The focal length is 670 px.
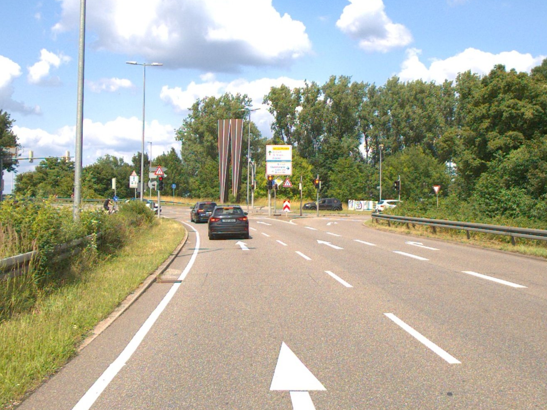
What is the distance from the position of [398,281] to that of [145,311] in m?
5.67

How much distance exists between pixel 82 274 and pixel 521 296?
783 cm

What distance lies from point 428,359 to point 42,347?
3.83 m

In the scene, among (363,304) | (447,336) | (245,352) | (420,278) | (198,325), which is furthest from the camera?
(420,278)

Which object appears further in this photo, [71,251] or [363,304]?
[71,251]

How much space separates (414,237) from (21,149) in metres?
56.9

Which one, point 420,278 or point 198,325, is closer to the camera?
point 198,325

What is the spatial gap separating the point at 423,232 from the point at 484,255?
10.6 metres

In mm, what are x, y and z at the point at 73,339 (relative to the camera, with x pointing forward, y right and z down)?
(7102, -2133, 1363)

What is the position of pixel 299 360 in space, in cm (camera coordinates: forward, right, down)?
(662, 25, 147)

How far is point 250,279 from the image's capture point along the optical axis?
45.0ft

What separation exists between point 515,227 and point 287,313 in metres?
15.2

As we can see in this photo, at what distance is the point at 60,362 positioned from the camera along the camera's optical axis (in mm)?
6199

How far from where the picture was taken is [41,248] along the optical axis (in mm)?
10045

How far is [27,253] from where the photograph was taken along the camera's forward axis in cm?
949

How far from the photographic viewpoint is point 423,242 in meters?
25.6

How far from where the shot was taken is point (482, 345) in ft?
24.3

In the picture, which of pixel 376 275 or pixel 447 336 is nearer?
pixel 447 336

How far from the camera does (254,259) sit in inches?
719

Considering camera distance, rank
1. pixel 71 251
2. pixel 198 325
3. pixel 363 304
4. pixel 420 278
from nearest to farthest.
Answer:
pixel 198 325 < pixel 363 304 < pixel 71 251 < pixel 420 278

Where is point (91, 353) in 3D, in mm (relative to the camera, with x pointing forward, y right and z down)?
(6861, -1869, 1458)

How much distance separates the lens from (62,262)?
11442 mm

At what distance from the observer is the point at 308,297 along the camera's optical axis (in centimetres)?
1105
